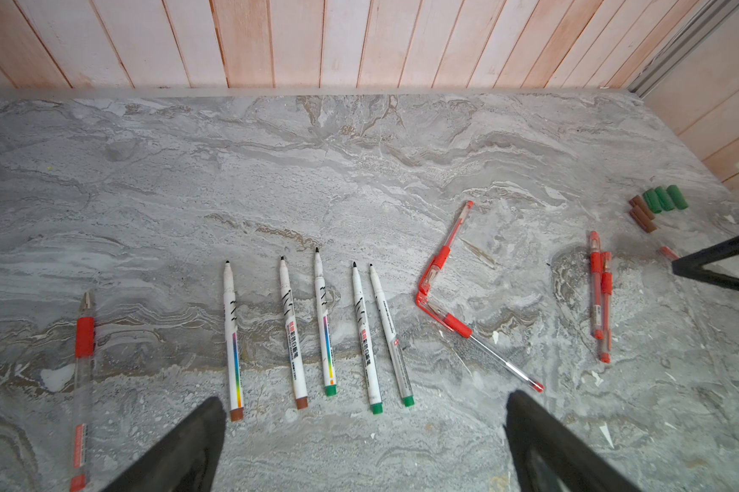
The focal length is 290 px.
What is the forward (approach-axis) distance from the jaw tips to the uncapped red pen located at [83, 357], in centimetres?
Along the gripper's pointing direction, the uncapped red pen located at [83, 357] lies ahead of the fingertips by 10.6 centimetres.
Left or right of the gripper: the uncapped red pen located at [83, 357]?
Aligning the TCP with the uncapped red pen located at [83, 357] requires a shift to the left.
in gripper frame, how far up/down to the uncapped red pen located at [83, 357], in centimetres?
For the arm to point straight at the uncapped red pen located at [83, 357], its up/down shift in the gripper's frame is 8.7 centimetres down.
